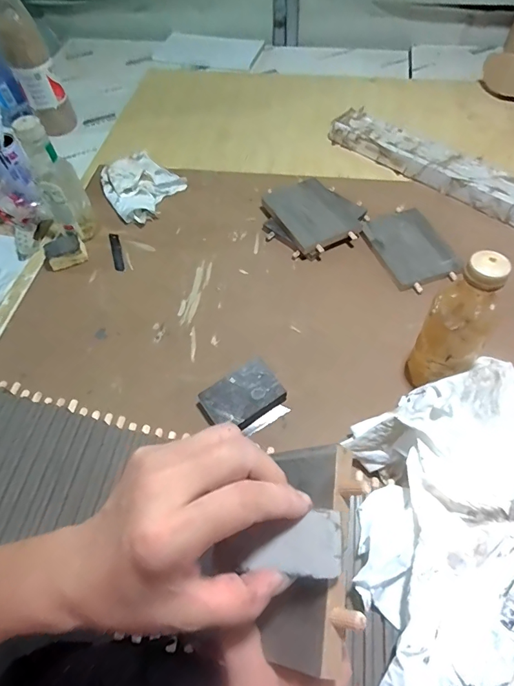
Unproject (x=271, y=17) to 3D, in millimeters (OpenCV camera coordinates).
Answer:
(40, -900, 1139)

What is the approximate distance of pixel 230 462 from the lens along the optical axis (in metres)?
0.209

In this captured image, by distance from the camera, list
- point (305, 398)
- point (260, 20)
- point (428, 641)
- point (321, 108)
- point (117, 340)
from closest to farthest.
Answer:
point (428, 641) < point (305, 398) < point (117, 340) < point (321, 108) < point (260, 20)

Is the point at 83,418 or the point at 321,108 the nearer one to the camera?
the point at 83,418

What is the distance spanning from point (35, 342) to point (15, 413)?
20.4cm

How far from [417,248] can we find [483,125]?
45.4 centimetres

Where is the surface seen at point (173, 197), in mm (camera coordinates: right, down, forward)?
(-164, -285, 807)

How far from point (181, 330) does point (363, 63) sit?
95.5 centimetres

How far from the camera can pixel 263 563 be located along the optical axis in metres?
0.216

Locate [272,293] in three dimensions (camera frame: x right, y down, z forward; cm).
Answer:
(2.6, -8.0, 66.7)

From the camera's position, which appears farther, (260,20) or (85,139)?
(260,20)

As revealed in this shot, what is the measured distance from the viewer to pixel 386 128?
2.786 feet

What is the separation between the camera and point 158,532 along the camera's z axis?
17.9 centimetres

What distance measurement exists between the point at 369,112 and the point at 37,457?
932mm

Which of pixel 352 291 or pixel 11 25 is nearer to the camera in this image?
pixel 352 291

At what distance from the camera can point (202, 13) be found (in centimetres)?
116.0

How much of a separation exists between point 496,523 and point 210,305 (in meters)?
0.465

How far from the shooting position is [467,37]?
1.132 metres

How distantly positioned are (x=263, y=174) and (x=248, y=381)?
0.467 metres

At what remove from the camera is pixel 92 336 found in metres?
0.641

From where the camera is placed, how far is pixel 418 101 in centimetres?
94.4

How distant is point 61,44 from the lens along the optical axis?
1.124 meters

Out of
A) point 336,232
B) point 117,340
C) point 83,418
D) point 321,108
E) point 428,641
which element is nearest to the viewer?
point 428,641
